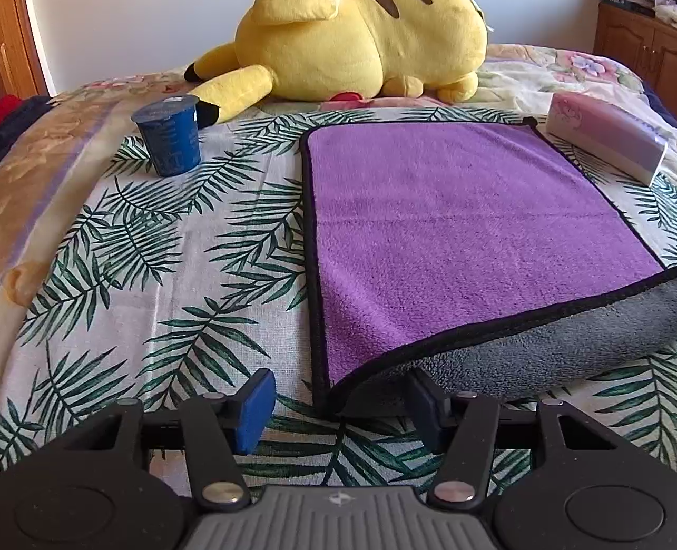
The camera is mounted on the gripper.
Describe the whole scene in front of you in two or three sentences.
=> A purple towel with a black border and a grey underside lies on a white cloth printed with green palm leaves, with its near edge partly turned up by my gripper. A blue cup stands to the left and a pink and white box lies to the right. Behind them is a large yellow plush toy on a floral cover, with wooden furniture at the edges of the room.
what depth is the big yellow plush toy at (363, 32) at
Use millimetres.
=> 476mm
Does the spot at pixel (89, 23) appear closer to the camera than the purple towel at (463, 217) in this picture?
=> nope
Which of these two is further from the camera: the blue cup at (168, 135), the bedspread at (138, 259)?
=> the blue cup
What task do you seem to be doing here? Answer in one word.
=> Folding
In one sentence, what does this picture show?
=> My gripper is at the near edge of a purple and grey towel spread on a leaf-patterned cloth, with a cup, a box and a yellow plush toy around it.
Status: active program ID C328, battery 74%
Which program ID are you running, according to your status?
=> Program C328
